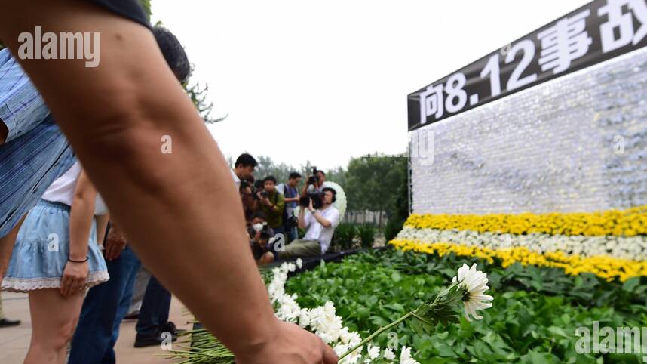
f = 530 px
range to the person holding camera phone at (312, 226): 4.74m.
